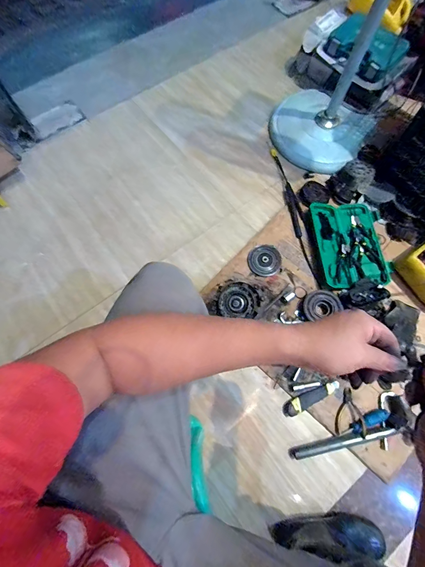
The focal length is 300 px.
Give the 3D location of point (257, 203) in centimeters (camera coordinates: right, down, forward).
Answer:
(15.7, -27.9, 103.1)

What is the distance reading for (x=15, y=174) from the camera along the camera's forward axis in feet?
3.43

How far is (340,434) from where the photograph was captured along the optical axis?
77.7 cm

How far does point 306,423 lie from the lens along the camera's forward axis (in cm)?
81.7

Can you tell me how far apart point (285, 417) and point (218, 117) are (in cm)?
110.8

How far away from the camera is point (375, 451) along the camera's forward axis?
2.538ft

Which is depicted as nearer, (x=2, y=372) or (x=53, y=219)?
(x=2, y=372)

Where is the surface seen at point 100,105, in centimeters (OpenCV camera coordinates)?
(-49.0, -77.4, 128.9)

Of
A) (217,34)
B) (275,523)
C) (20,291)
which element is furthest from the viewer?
(217,34)

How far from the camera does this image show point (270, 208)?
3.351 ft

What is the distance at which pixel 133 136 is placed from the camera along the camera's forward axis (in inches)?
44.48

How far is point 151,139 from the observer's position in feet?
3.72

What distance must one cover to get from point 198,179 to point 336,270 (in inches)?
23.00

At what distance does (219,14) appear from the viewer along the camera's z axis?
1.46 metres

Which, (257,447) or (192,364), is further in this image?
(257,447)

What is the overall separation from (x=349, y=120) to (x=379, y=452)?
111.8 centimetres

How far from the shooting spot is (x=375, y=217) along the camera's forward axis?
0.97 meters

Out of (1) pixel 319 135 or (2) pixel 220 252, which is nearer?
(2) pixel 220 252

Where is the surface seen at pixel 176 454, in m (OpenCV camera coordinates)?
(-0.052, 0.248, 0.428)

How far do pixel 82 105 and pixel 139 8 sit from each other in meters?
1.09

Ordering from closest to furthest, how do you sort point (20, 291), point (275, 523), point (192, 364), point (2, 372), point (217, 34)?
1. point (2, 372)
2. point (192, 364)
3. point (275, 523)
4. point (20, 291)
5. point (217, 34)

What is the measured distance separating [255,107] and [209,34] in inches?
22.15

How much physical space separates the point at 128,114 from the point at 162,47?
1.672ft
